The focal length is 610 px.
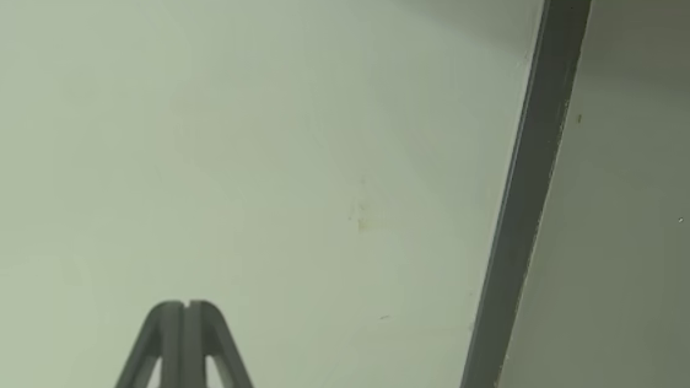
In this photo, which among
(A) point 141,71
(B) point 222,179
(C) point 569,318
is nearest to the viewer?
(A) point 141,71

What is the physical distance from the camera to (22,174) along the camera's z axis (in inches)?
19.24

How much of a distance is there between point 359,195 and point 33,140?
315 millimetres

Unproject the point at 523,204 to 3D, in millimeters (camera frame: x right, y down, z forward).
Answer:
(182, 14, 692)

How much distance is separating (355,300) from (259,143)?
0.215 metres

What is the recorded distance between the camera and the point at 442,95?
61.6cm

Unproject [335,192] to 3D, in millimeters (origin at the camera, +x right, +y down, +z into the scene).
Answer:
(-11, -1, 611)

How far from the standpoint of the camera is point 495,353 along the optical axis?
763 millimetres

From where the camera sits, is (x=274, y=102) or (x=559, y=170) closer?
(x=274, y=102)

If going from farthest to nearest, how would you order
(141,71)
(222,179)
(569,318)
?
(569,318), (222,179), (141,71)

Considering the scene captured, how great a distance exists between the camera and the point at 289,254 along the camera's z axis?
0.619m

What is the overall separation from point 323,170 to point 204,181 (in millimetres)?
117

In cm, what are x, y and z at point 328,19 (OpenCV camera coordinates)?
(-1.7, -15.0, 54.6)

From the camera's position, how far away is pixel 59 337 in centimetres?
55.6

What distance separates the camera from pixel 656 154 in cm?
57.6

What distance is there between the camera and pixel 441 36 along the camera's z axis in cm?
59.2

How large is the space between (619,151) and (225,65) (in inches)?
14.35

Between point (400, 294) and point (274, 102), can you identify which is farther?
point (400, 294)

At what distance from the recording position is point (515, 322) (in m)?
0.751

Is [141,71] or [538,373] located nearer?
[141,71]

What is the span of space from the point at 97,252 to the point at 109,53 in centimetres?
18.6

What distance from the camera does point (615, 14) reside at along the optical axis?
0.607 m

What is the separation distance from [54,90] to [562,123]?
0.492 metres
